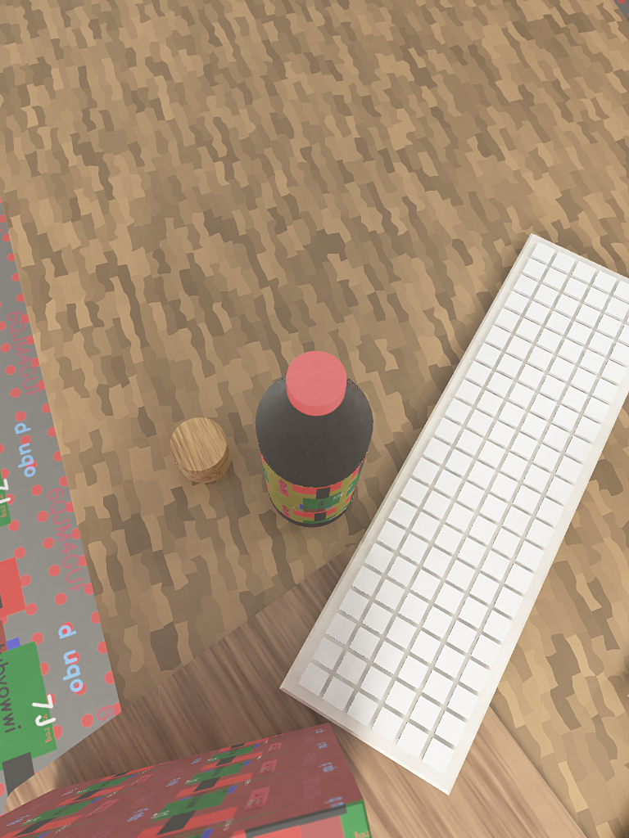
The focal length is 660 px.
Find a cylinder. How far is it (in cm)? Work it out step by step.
Pixel: (201, 449)
Endpoints: (189, 419), (210, 481)
Apparent span = √((210 - 189)² + (481 - 419)²) = 65 px
Physical span ≈ 5.0 cm
Depth = focal length × physical span / apparent span = 660 × 5.0 / 65 = 50.8 cm
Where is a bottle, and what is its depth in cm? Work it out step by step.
Pixel: (313, 439)
Endpoints: (259, 450), (372, 427)
Apparent span = √((372 - 259)² + (450 - 427)²) = 115 px
Physical span ≈ 6.6 cm
Depth = focal length × physical span / apparent span = 660 × 6.6 / 115 = 37.9 cm
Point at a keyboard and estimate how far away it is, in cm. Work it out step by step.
Pixel: (473, 519)
Endpoints: (363, 741), (621, 275)
Apparent span = √((621 - 363)² + (741 - 275)²) = 533 px
Physical span ≈ 43.2 cm
Depth = focal length × physical span / apparent span = 660 × 43.2 / 533 = 53.5 cm
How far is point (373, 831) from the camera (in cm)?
43.8
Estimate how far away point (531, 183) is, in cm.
62.6
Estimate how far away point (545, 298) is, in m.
0.561
